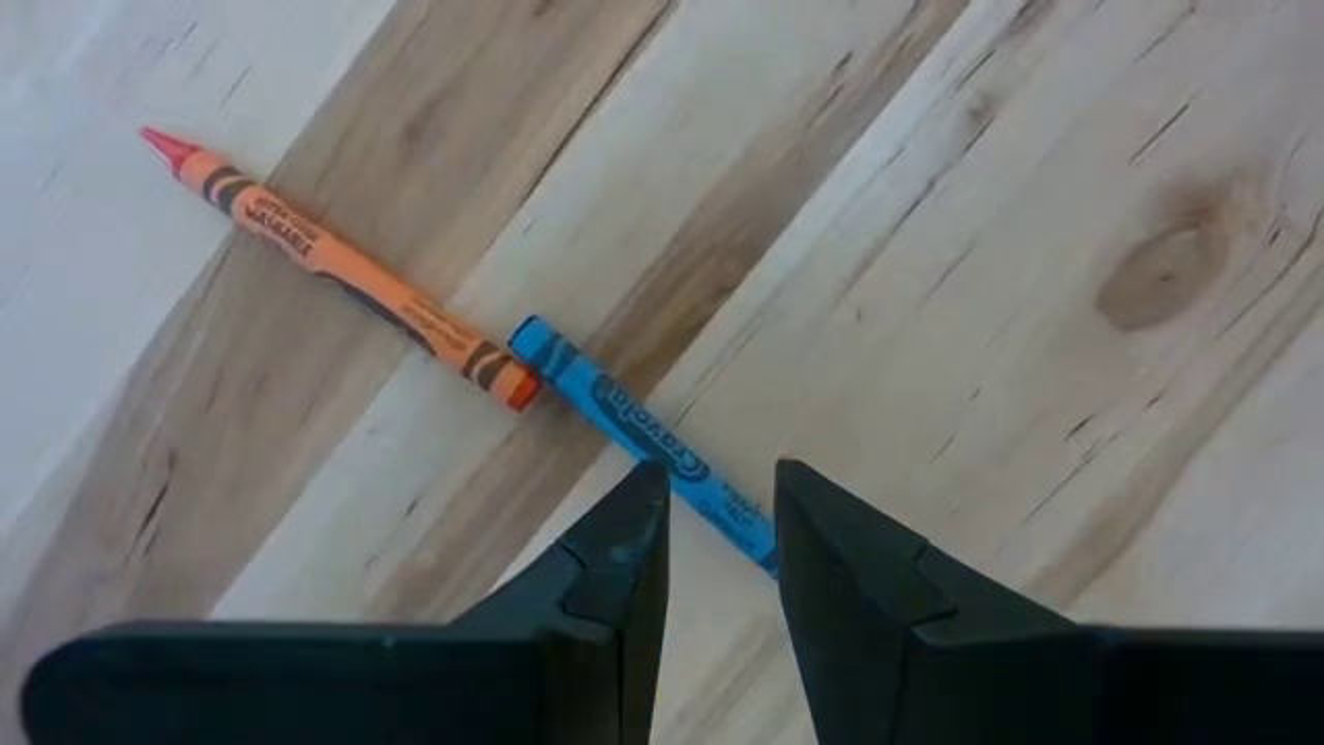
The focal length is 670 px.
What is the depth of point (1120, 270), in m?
0.13
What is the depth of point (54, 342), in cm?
13.8
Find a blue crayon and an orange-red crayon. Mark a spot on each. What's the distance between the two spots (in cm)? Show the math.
Blue crayon: at (540, 348), depth ≈ 13.1 cm
Orange-red crayon: at (236, 195), depth ≈ 13.0 cm
Gap across the image ≈ 6.7 cm
Depth gap = 13.1 - 13.0 = 0.1 cm
Straight-line distance = √(gap across the image² + depth gap²) = √(6.7² + 0.1²) = 6.7 cm
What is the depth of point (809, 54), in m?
0.13
